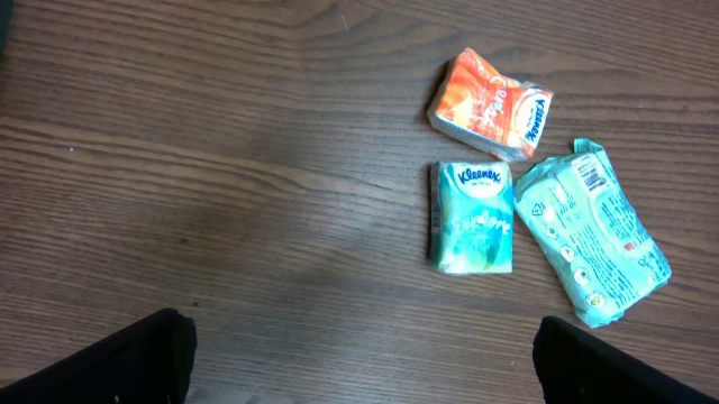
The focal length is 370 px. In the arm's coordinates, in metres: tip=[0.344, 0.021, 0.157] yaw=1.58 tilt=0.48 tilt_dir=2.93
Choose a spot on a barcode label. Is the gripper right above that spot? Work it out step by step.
Barcode label: pixel (588, 166)
Spot straight below the gripper: (333, 253)
Offset right in the image ≈ 0.177 m
Offset up in the image ≈ 0.062 m
Image right, in the arm's axes = (cos(yaw), sin(yaw)) = (cos(1.58), sin(1.58)) = (-0.009, 1.000)
Image up, in the arm's axes = (-sin(yaw), cos(yaw)) = (-1.000, -0.009)
Move = offset right × image right + offset up × image up = 0.177 × (-0.009, 1.000) + 0.062 × (-1.000, -0.009) = (-0.064, 0.176) m
Target = tip + move = (0.344, 0.021) + (-0.064, 0.176) = (0.280, 0.197) m
Length of the move = √((-0.064)² + 0.176²) = 0.187 m
Lined up (within 0.02 m)? 0.187 ≥ 0.02, so no
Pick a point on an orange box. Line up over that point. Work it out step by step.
Orange box: pixel (490, 108)
Spot straight below the gripper: (333, 253)
Offset right in the image ≈ 0.101 m
Offset up in the image ≈ 0.098 m
Image right, in the arm's axes = (cos(yaw), sin(yaw)) = (cos(1.58), sin(1.58)) = (-0.009, 1.000)
Image up, in the arm's axes = (-sin(yaw), cos(yaw)) = (-1.000, -0.009)
Move = offset right × image right + offset up × image up = 0.101 × (-0.009, 1.000) + 0.098 × (-1.000, -0.009) = (-0.099, 0.100) m
Target = tip + move = (0.344, 0.021) + (-0.099, 0.100) = (0.245, 0.121) m
Length of the move = √((-0.099)² + 0.100²) = 0.141 m
Lined up before the move (within 0.02 m)? 0.141 ≥ 0.02, so no
